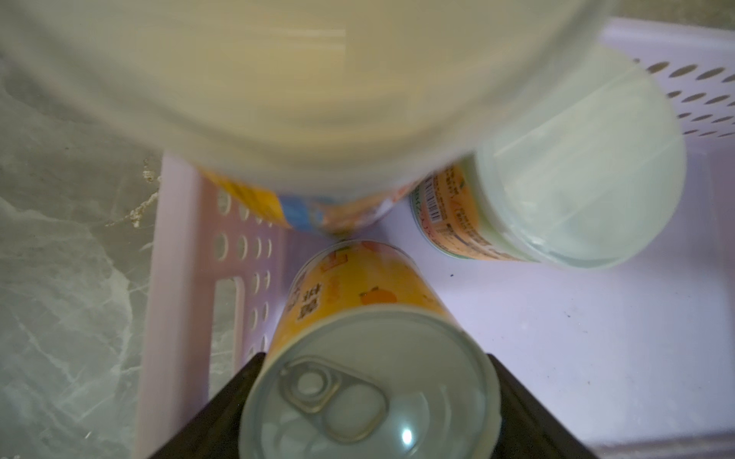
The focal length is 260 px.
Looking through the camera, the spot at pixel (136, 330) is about 14.2 centimeters away.
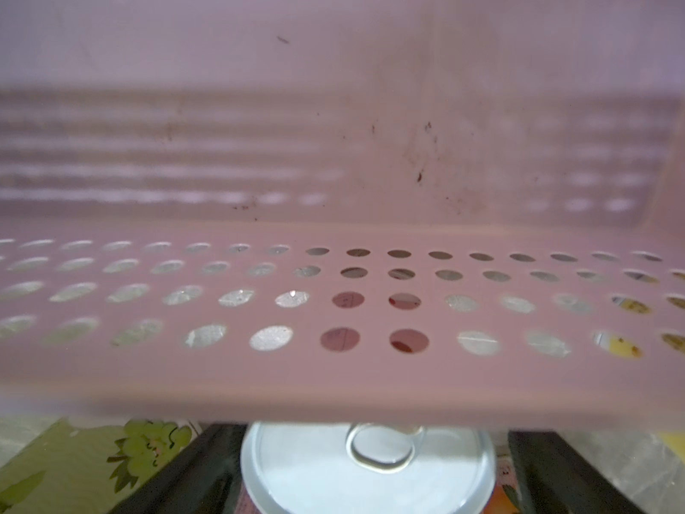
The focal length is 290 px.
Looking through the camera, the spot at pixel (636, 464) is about 15.5 centimeters away.
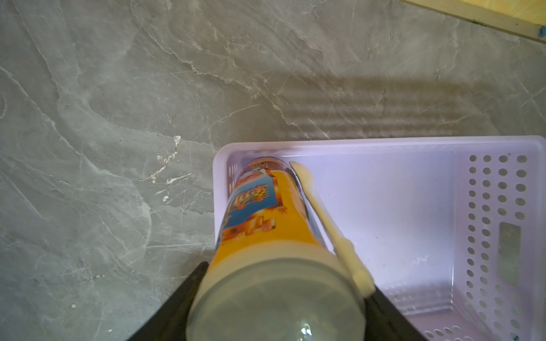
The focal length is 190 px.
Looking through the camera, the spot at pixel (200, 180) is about 23.6 centimeters away.
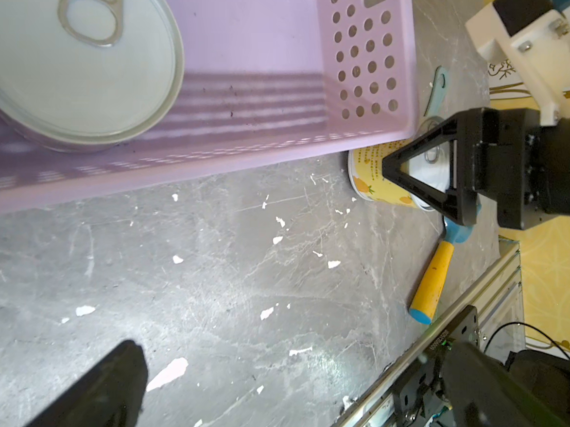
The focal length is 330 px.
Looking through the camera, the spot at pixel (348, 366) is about 33.6 centimeters away.
